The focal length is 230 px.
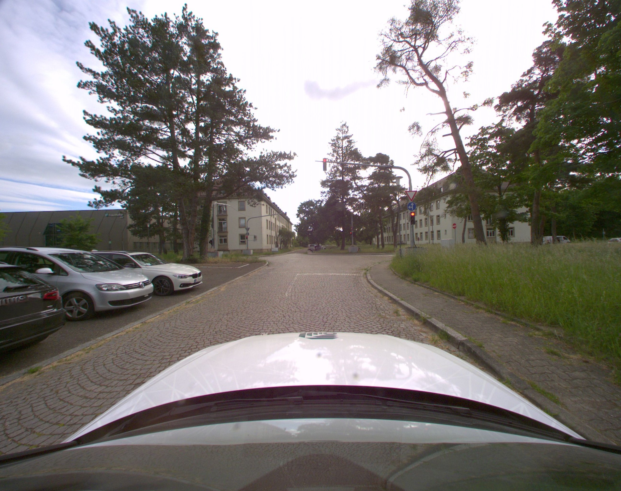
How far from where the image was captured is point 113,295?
5.37 meters

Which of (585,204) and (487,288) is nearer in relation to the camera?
(487,288)

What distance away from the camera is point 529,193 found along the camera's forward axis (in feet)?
74.5

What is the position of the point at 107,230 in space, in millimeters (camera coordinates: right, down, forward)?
(-43451, -2907, 48816)

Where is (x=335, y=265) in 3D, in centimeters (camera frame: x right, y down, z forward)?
(149, 157, 1694)

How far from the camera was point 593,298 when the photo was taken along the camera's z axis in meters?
3.54

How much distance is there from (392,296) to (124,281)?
6914 millimetres

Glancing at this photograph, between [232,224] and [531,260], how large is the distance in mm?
48836

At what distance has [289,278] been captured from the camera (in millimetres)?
10998

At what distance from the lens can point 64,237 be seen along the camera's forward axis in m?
36.0

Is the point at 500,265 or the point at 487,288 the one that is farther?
the point at 487,288

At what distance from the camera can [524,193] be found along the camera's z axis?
2283cm

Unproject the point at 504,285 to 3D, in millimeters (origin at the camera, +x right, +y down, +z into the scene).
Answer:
(4035, 875, 4949)

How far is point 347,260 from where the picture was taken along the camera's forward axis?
22.9 m

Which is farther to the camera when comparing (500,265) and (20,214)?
(20,214)

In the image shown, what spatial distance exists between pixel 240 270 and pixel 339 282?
8608 mm

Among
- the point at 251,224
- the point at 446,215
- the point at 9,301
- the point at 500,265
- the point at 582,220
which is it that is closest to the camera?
the point at 9,301

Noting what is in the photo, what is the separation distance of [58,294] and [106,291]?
1856 mm

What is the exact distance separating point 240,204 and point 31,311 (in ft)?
178

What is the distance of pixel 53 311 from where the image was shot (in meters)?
3.54

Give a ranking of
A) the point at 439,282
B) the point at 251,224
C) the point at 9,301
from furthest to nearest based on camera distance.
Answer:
the point at 251,224 → the point at 439,282 → the point at 9,301

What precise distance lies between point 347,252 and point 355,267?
863 inches

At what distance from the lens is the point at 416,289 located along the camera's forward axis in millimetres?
7204
